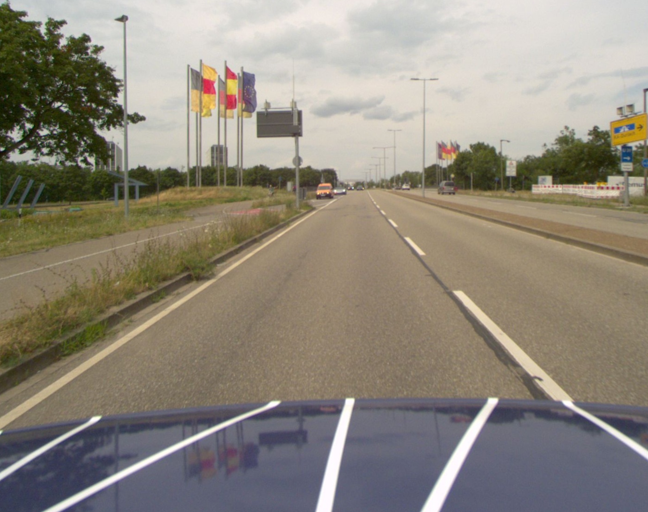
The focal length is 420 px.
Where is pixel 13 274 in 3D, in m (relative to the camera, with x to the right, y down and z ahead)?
(-5.45, 0.27, 8.00)

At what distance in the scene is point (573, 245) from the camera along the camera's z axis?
9021 mm

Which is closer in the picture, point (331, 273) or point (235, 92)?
point (331, 273)

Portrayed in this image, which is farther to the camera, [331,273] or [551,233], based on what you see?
[551,233]

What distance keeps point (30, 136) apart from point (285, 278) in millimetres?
24595

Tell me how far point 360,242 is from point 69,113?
24.2 metres

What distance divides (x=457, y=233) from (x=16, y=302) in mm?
10860

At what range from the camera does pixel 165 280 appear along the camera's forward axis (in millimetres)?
7064

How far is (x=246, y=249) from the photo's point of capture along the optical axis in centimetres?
1103

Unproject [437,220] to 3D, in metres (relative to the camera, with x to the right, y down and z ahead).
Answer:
(4.73, -1.49, 17.17)

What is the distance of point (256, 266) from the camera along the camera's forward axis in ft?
29.8

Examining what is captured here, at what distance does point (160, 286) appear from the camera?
6.77 metres

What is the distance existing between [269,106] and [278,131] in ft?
5.24

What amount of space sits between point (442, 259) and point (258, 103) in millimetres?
60092

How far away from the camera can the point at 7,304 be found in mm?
6240

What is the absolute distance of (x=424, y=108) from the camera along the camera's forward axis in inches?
1342

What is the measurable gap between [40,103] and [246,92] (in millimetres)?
42697

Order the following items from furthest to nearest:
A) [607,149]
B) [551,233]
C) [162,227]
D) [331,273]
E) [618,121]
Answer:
[607,149]
[618,121]
[162,227]
[551,233]
[331,273]

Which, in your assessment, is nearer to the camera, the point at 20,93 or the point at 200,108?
the point at 20,93

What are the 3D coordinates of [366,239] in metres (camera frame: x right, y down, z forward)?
(1.31, -0.55, 12.65)

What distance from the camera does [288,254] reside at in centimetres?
1050

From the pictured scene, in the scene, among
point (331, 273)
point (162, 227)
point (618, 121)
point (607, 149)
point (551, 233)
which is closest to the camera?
point (331, 273)

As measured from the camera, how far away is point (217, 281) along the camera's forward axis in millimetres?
7923
